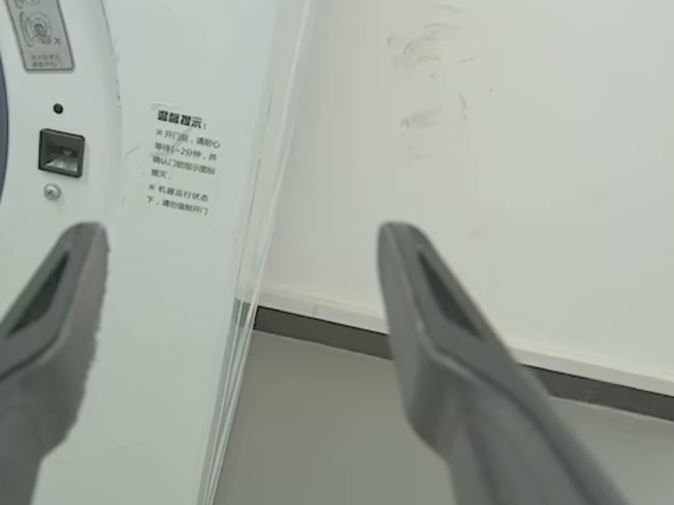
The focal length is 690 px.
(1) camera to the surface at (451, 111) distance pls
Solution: 0.920 m
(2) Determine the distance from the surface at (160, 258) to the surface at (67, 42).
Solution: 0.112 m
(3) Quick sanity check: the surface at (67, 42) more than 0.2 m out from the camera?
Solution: yes
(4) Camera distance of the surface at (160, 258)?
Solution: 0.329 m
